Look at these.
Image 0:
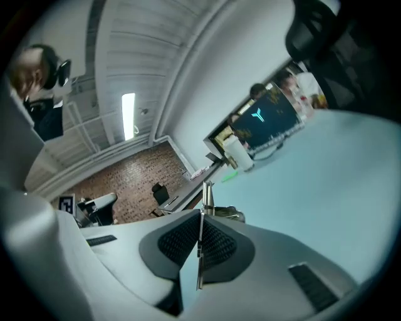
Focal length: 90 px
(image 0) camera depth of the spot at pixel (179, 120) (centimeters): 238
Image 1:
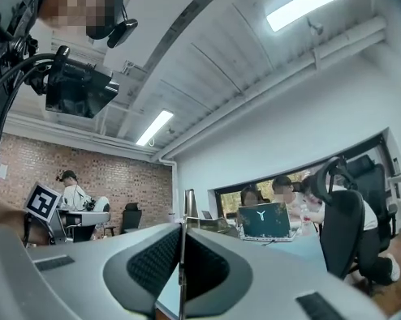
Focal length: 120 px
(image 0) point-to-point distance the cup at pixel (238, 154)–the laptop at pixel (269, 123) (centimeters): 27
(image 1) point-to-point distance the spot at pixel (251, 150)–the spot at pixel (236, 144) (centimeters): 32
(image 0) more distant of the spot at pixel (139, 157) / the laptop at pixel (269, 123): spot at pixel (139, 157)
